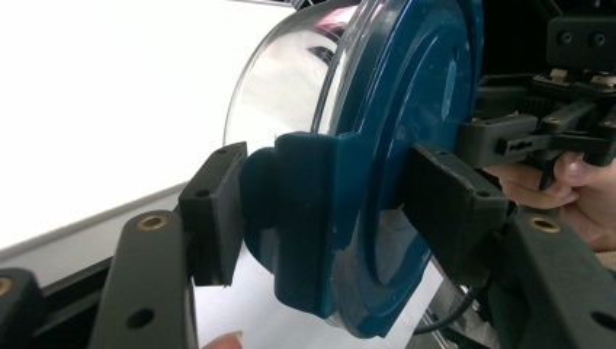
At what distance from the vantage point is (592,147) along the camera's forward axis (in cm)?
15.1

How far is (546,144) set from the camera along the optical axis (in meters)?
0.157

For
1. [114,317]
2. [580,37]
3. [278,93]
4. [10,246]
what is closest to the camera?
[114,317]

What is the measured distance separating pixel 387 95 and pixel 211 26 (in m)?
0.551

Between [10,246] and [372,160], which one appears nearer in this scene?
[372,160]

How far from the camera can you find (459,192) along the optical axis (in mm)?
81

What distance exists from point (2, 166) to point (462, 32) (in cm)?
37.5

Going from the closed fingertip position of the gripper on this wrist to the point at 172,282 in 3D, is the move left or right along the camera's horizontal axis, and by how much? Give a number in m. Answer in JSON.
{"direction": "left", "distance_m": 0.029}

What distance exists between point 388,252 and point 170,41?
48.8 centimetres

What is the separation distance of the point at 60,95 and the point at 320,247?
1.265 ft

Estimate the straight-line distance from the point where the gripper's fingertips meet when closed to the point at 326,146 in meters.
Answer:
0.027

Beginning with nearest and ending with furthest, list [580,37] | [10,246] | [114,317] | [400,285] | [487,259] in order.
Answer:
[114,317] → [487,259] → [400,285] → [580,37] → [10,246]

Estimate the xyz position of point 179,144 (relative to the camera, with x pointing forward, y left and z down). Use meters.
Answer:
(0.396, 0.162, -0.038)

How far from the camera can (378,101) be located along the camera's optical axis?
0.291 ft

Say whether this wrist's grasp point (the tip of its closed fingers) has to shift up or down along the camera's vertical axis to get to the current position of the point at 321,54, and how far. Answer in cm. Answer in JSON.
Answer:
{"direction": "up", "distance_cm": 3.6}

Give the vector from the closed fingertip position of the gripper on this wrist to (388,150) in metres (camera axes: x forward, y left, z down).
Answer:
(-0.012, -0.020, -0.003)

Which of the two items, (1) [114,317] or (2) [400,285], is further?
(2) [400,285]

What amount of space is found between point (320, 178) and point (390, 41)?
4.3 centimetres

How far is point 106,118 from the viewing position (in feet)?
1.176

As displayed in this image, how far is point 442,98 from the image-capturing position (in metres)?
0.131

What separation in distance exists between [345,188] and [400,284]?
89mm

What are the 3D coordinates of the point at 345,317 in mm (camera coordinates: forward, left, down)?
(107, -13, 49)

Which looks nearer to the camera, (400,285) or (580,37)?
(400,285)

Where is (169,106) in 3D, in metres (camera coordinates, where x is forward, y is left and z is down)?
(0.415, 0.183, -0.090)

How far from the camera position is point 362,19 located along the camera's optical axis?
0.304 feet

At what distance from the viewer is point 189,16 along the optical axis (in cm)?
53.0

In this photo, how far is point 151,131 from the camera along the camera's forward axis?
38.2cm
